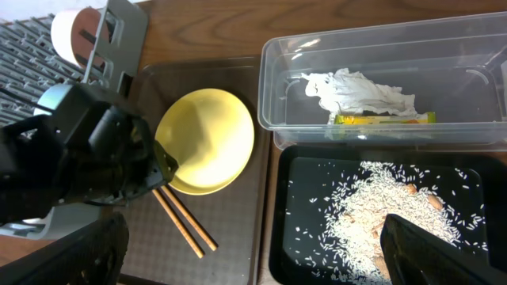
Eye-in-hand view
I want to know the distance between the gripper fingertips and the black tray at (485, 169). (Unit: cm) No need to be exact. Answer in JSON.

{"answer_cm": 38}

